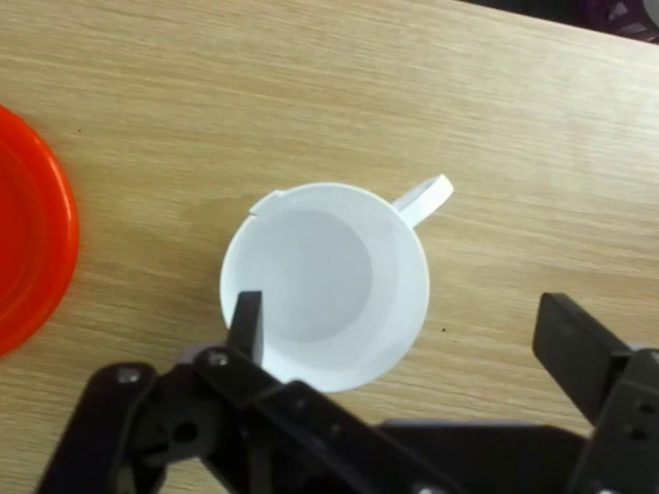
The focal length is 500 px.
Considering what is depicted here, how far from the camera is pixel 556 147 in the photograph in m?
0.278

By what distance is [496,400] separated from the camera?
0.914 feet

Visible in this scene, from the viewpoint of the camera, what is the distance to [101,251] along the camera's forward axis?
250 mm

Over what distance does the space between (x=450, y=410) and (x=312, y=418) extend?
0.208m

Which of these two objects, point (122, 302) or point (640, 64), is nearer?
point (122, 302)

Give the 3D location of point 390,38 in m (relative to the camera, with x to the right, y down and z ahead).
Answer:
(0.032, -0.109, 0.266)

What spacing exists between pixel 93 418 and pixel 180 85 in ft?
0.658

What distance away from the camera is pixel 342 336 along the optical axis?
0.625 feet

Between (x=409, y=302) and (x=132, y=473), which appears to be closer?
(x=132, y=473)

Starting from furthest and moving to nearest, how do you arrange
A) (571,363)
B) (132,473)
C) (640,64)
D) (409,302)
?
(640,64)
(409,302)
(571,363)
(132,473)

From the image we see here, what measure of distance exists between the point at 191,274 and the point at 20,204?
0.087 metres

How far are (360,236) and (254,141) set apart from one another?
0.103 m

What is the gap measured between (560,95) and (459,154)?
0.211ft

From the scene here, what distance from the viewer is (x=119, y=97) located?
25.0 centimetres

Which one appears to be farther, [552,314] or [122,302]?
[122,302]

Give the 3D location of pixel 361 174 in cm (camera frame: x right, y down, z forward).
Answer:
(1.7, -3.8, 26.6)

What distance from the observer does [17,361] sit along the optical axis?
0.803 ft

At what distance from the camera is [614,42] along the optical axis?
0.280 m

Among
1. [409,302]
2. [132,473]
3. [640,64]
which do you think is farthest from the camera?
[640,64]

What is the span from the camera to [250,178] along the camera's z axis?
259 millimetres

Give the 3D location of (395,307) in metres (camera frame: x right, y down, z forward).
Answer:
(0.024, 0.022, 0.186)

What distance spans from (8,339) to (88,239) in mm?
60

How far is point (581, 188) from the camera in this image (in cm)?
28.0
